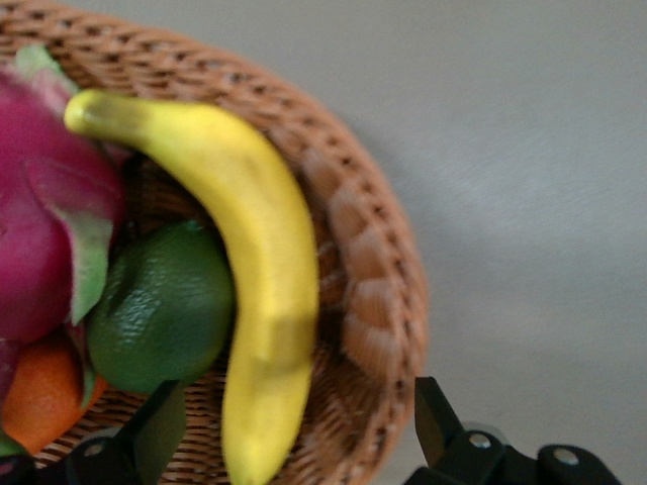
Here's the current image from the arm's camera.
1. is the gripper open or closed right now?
The gripper is open.
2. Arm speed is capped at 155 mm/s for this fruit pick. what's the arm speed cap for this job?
155 mm/s
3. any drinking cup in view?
No, no cup.
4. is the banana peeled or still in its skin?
Still in its skin
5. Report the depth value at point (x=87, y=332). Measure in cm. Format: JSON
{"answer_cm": 17.7}
